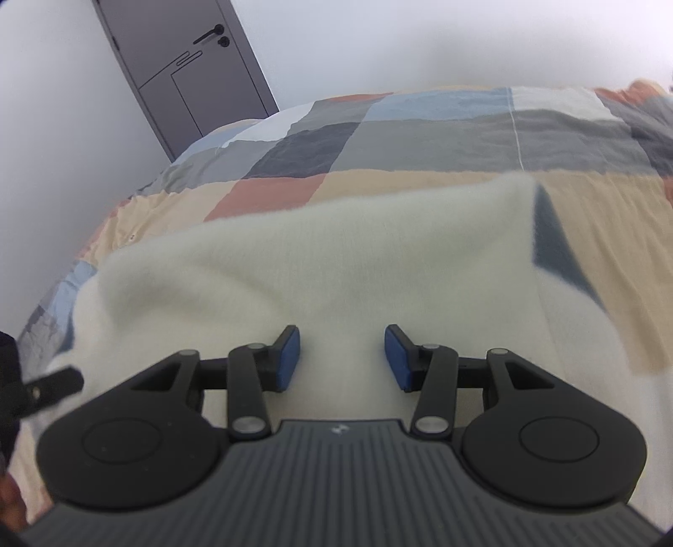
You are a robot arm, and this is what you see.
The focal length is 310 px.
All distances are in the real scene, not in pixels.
the spot at column 84, row 192 to the spot at column 202, row 170 dist:
122.8 centimeters
the spot at column 500, row 213 / the spot at column 181, row 145 distance:
187.2 centimeters
estimated depth of the spot at column 202, row 170:
62.4 centimeters
dist the spot at column 466, row 121 to the spot at column 215, row 163:
51.0 centimeters
camera-to-spot at column 84, row 192 distance:
121.5 centimeters
